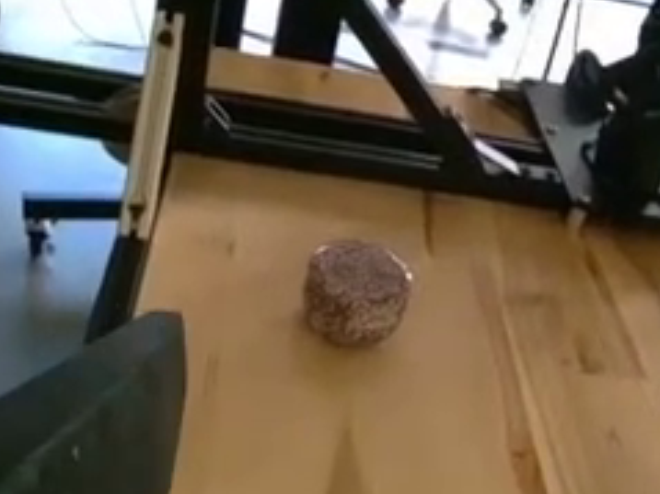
From where the picture was taken, the surface at [349, 114] is about 71.5 cm away.
The segment joining the surface at [6, 346] and the surface at [349, 114] has a length of 107.5 cm.
Of the surface at [6, 346] and the surface at [432, 175], nearest the camera position is the surface at [432, 175].
